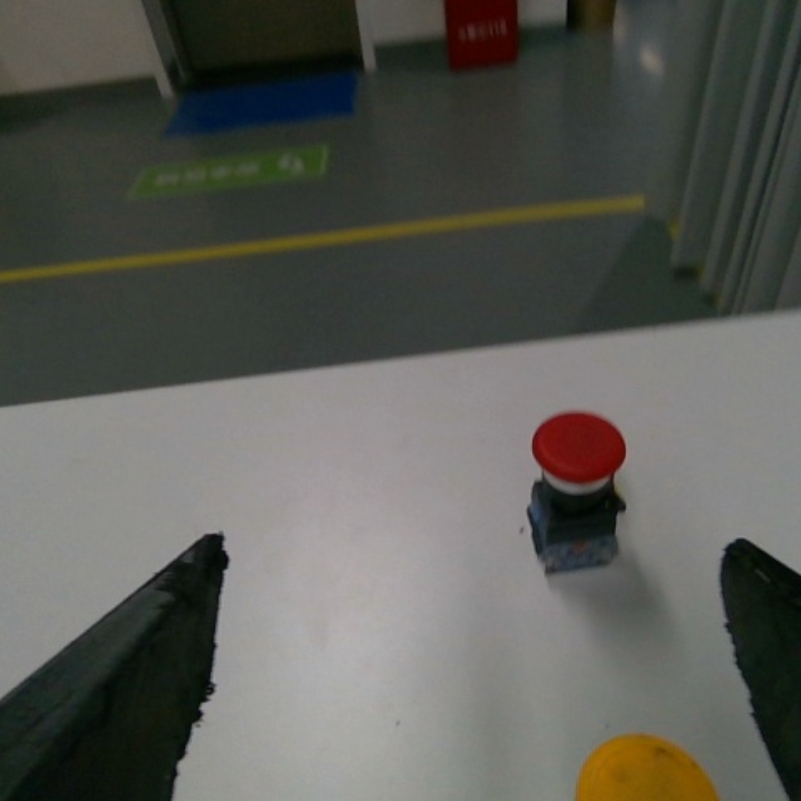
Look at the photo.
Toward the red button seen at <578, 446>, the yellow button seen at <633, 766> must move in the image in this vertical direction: up.
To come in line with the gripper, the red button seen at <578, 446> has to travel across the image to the left.
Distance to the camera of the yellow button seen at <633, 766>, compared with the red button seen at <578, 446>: closer.
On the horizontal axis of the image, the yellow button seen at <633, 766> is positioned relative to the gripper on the right.
